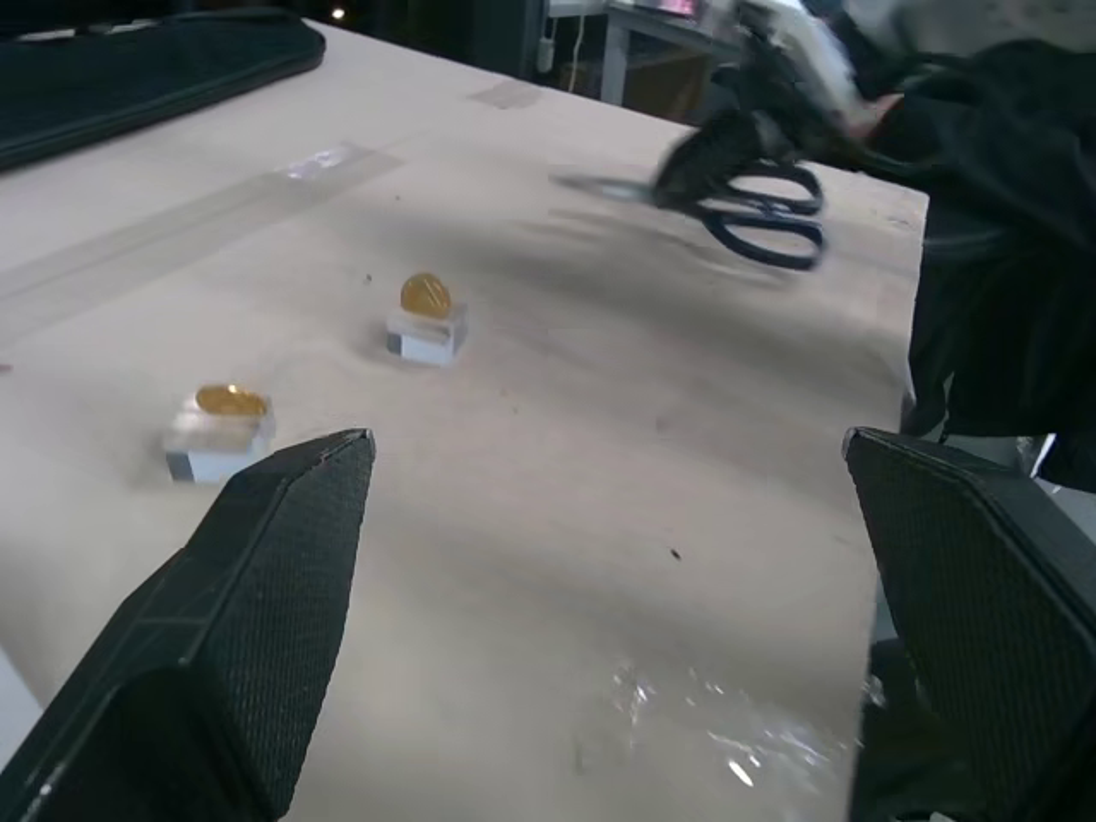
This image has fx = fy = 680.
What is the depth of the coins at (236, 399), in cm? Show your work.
True span ≈ 2.4 cm
Edges: (195, 398), (265, 401)
Span in the image = √((265 − 195)² + (401 − 398)²) = 70 px
Depth = focal length × true span / span in the image = 680 × 2.4 / 70 = 23.3 cm
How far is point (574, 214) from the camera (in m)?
0.442
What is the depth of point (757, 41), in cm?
32.0
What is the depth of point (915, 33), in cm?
31.9
